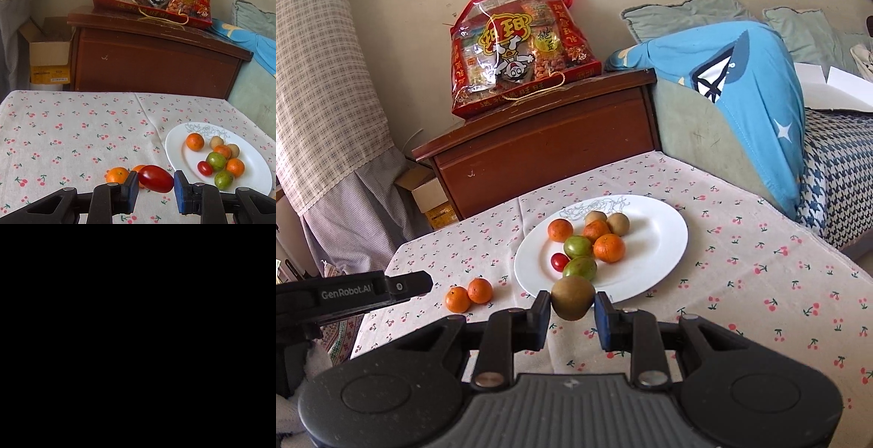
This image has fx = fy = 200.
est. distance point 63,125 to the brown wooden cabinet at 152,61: 0.25 metres
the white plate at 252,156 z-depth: 0.34 metres
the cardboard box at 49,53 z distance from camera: 0.52 metres
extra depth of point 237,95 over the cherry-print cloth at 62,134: 0.24 metres
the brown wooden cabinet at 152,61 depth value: 0.47 metres
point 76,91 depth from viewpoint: 0.43 metres
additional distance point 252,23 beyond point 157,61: 0.18 metres
